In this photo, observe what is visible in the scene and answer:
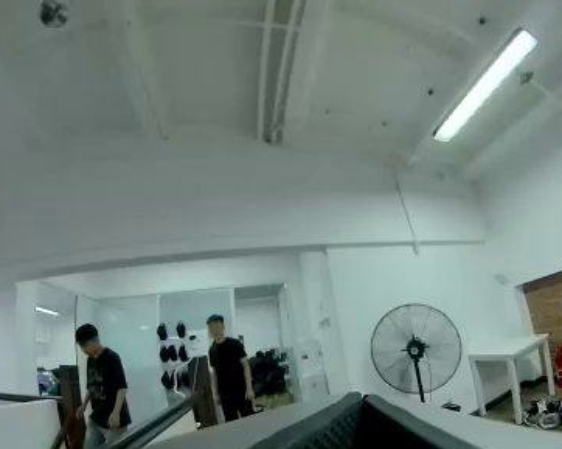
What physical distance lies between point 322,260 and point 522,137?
307.5 centimetres

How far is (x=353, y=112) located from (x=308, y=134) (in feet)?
1.85

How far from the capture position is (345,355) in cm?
177.5

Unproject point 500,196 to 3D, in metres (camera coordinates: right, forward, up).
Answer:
(2.925, 2.360, 0.569)

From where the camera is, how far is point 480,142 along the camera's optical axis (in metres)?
2.40

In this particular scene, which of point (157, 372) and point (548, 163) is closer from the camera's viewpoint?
point (548, 163)

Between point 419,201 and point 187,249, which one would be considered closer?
point 187,249

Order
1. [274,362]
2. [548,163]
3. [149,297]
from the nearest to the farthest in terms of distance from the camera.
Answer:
[548,163], [149,297], [274,362]

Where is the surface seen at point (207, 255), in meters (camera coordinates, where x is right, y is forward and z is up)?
(-0.675, 2.198, -0.264)

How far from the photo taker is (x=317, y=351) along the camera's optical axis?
272.1 centimetres

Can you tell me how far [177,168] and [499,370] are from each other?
14.314 feet

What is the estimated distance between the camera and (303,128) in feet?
8.64

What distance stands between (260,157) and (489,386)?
148.43 inches

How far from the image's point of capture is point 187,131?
2760 mm

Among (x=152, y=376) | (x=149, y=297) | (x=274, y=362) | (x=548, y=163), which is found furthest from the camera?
(x=274, y=362)

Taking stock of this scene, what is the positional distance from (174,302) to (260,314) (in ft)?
5.42

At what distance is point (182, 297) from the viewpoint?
3.82 meters

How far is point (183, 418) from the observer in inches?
39.20

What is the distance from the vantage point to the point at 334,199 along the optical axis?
2455 millimetres

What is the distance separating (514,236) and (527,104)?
1.72 meters

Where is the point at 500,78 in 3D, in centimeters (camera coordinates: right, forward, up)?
(154.1, 122.9, 128.2)

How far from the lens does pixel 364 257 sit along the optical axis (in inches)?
87.27

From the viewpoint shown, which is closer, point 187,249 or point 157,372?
point 187,249
